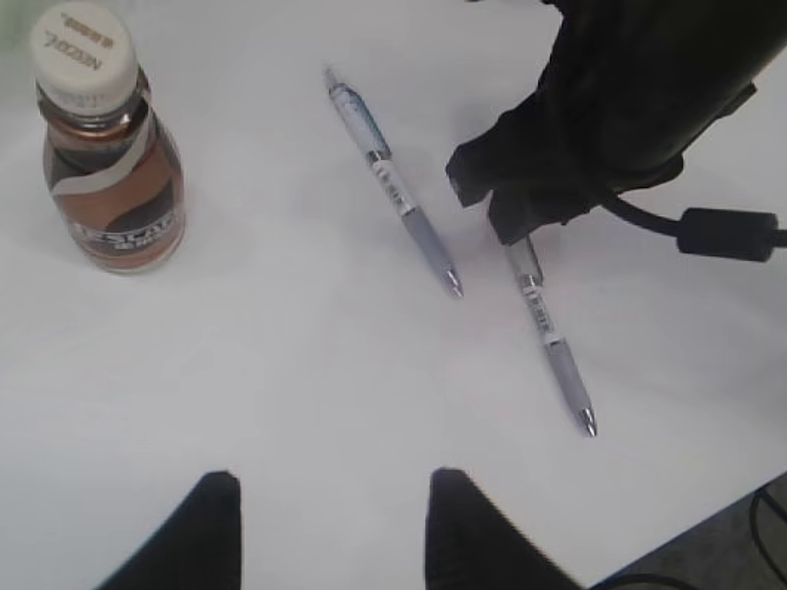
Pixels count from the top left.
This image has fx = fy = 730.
Query: Say whether I should move up or down, in my camera's view, to point at the bottle at pixel <111, 162>.
Result: up
Query: Along the line the hand is pointing, how far ahead of the fingertips does the bottle at pixel <111, 162> lie?
Result: 17.8 centimetres
Query: Work out how far left or right the bottle at pixel <111, 162> is from the claw.
Result: 8.3 centimetres to the left
